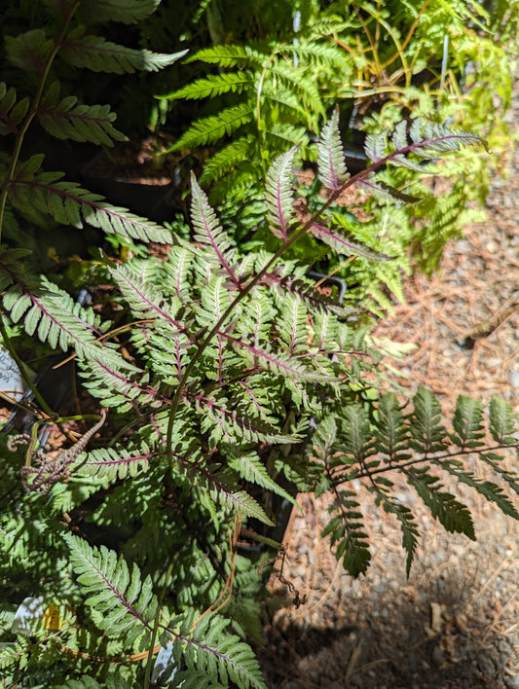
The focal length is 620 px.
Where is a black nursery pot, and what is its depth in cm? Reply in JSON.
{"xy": [135, 193], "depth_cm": 72.2}
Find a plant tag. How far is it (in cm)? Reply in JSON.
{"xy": [164, 665], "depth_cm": 51.1}
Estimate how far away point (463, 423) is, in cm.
52.5
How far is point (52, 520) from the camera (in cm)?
51.7
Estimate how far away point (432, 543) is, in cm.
73.9
